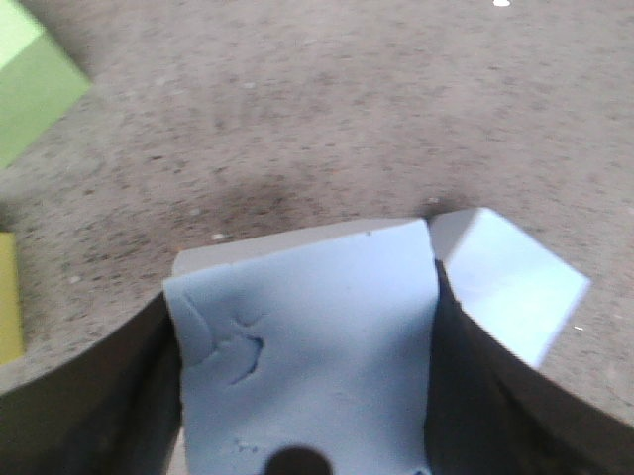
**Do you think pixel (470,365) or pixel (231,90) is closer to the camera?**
pixel (470,365)

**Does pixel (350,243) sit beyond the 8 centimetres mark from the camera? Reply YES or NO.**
YES

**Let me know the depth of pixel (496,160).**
28 centimetres

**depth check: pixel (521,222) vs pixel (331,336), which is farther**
pixel (521,222)

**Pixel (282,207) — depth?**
26 centimetres

